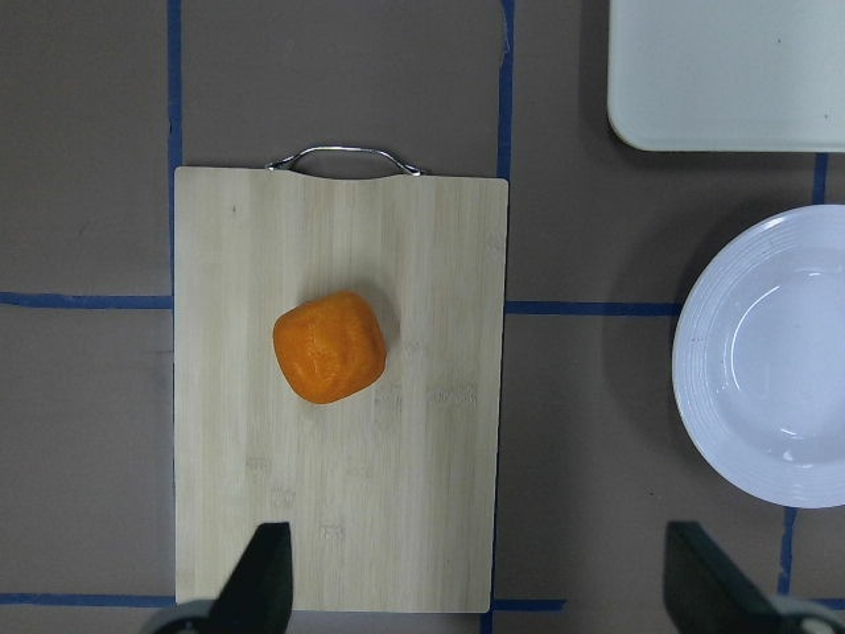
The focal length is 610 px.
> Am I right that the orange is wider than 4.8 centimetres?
yes
